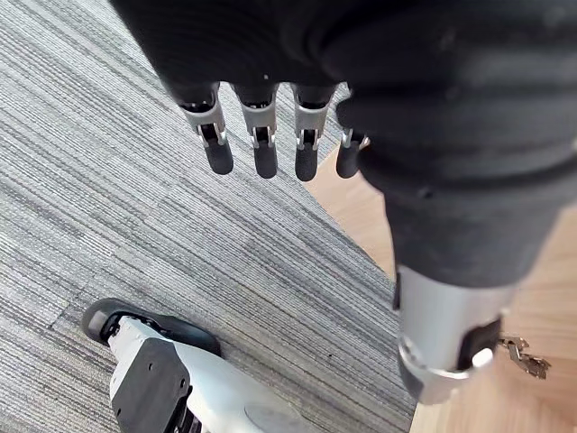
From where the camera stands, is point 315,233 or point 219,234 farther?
point 315,233

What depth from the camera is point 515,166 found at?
0.042 metres

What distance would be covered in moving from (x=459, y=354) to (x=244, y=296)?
43.2 cm

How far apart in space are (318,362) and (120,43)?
674 millimetres

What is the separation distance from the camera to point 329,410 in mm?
467

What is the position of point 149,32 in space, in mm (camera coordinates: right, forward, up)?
(-34, 62, 44)

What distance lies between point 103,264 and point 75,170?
15.4 cm

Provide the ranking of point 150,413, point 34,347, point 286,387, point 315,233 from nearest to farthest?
point 150,413, point 34,347, point 286,387, point 315,233

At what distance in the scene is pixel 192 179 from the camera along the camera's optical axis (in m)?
0.485

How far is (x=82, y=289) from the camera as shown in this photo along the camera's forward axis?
387 mm

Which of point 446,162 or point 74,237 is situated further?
point 74,237

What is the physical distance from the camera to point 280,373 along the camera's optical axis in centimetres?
45.2

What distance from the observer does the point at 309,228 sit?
546mm

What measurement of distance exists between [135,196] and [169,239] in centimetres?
8.8

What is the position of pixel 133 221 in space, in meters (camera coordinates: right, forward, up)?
(-0.258, 0.433, 0.004)

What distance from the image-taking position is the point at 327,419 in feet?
1.514

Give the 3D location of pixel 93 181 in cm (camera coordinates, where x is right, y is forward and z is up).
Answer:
(-31.7, 42.6, 6.5)

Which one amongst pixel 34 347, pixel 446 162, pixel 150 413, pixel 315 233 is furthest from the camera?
pixel 315 233

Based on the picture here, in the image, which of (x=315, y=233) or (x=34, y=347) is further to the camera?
(x=315, y=233)

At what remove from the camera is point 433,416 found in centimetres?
49.0

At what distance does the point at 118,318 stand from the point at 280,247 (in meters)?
0.267

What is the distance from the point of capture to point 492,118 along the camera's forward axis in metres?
0.041

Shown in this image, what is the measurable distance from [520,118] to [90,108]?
0.581m
